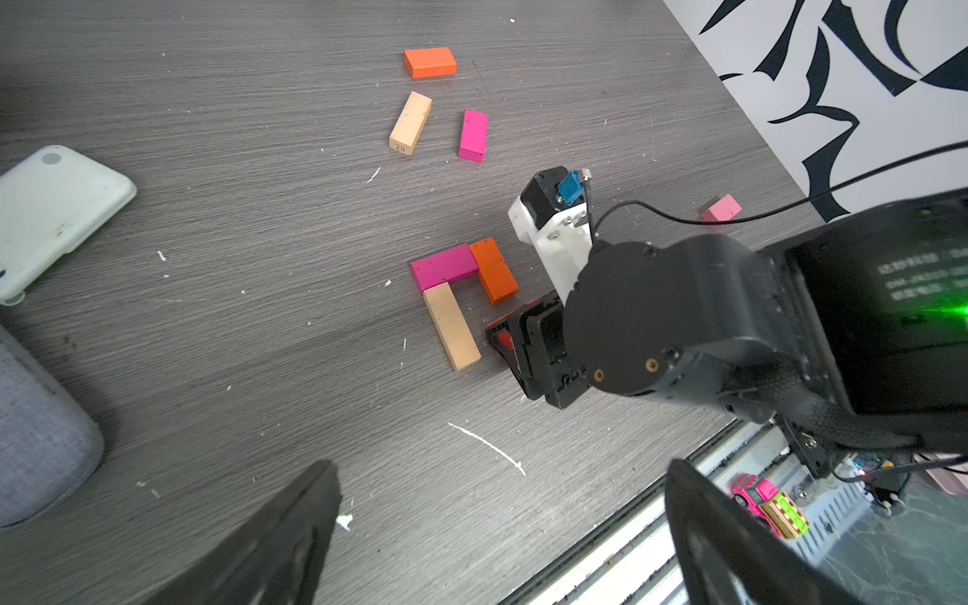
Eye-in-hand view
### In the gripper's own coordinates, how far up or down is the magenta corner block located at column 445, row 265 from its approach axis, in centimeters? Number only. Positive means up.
-3.9

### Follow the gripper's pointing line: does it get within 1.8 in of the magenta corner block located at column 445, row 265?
no

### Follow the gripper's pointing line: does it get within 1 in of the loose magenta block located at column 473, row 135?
no

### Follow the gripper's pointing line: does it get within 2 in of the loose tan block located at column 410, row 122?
no

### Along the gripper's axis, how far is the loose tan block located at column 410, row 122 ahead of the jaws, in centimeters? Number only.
35.2

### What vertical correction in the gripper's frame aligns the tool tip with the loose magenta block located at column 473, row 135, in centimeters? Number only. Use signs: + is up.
6.2

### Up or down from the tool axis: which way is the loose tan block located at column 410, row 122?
up

